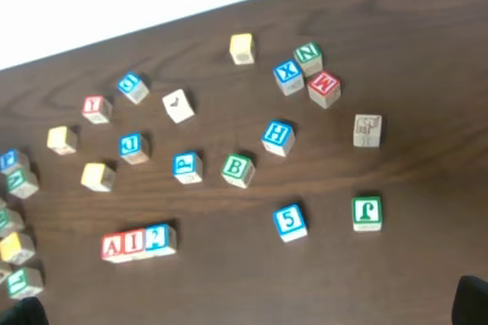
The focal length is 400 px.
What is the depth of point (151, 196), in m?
0.546
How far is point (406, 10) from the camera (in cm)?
55.7
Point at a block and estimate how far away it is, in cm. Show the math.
Location: (287, 216)
Edges: (284, 207), (295, 238)
Span in the image = √((295 - 284)² + (238 - 207)²) = 33 px
Actual span ≈ 3.7 cm
Distance = focal length × actual span / span in the image = 400 × 3.7 / 33 = 44.8 cm
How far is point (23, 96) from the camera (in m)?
0.697
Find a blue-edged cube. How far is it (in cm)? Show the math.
Location: (280, 134)
Edges: (271, 152), (285, 124)
Span in the image = √((285 - 271)² + (152 - 124)²) = 31 px
Actual span ≈ 4.0 cm
Distance = focal length × actual span / span in the image = 400 × 4.0 / 31 = 51.6 cm
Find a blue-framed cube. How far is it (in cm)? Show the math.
Location: (287, 72)
Edges: (282, 63), (296, 90)
Span in the image = √((296 - 282)² + (90 - 63)²) = 30 px
Actual span ≈ 4.1 cm
Distance = focal length × actual span / span in the image = 400 × 4.1 / 30 = 54.7 cm
